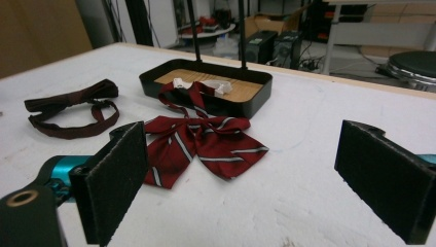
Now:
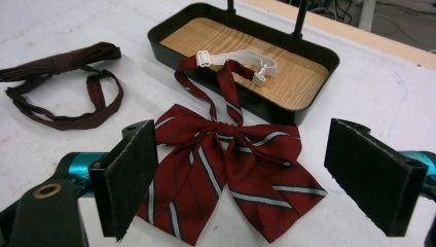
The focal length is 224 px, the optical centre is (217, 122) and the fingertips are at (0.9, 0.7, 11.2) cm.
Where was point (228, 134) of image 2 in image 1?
[196, 124]
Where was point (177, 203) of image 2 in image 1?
[158, 167]
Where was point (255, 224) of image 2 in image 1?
[217, 173]
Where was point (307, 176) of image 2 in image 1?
[254, 142]
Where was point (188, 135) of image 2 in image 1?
[167, 127]
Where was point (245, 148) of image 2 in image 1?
[208, 129]
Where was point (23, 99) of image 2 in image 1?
[40, 121]
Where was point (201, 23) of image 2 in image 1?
[178, 71]
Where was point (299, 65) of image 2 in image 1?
[248, 86]
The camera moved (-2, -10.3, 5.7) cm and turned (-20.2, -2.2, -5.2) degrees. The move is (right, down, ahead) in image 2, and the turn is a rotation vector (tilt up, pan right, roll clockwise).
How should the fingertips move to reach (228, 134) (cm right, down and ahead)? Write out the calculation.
In image 1: (196, 124)
Lens distortion: small
Corrected for the turn = (196, 124) rotated by (20.2, 2.2, 5.2) degrees = (207, 40)
Shift in y = 40 - 134 = -94 px
Pixels from centre = 40 - 122 = -82 px
Depth = (focal length * move down - pixels from centre * move ahead) / shift = (224 * (-10.3) - (-82) * 5.7) / (-94) = (-2307.2 - (-467.4)) / (-94) = -1839.8 / (-94) = 19.6 cm
Right of the camera = (x - centre x) * depth / focal length = (228 - 217) * 19.6 / 224 = 1.0 cm
Down from the camera = (y - centre y) * depth / focal length = (134 - 122) * 19.6 / 224 = 1.1 cm
Offset = (right, down, depth) - fingertips = (1.0, 1.1, 19.6) - (0.9, 0.7, 11.2) = (0.1, 0.4, 8.4) cm
Between the fingers? no
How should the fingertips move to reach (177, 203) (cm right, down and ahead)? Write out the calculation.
In image 1: (158, 167)
Lens distortion: small
Corrected for the turn = (158, 167) rotated by (20.2, 2.2, 5.2) degrees = (167, 82)
Shift in y = 82 - 203 = -121 px
Pixels from centre = 82 - 122 = -40 px
Depth = (focal length * move down - pixels from centre * move ahead) / shift = (224 * (-10.3) - (-40) * 5.7) / (-121) = (-2307.2 - (-228)) / (-121) = -2079.2 / (-121) = 17.2 cm
Right of the camera = (x - centre x) * depth / focal length = (177 - 217) * 17.2 / 224 = -3.1 cm
Down from the camera = (y - centre y) * depth / focal length = (203 - 122) * 17.2 / 224 = 6.2 cm
Offset = (right, down, depth) - fingertips = (-3.1, 6.2, 17.2) - (0.9, 0.7, 11.2) = (-4.0, 5.5, 6.0) cm
Between the fingers? no
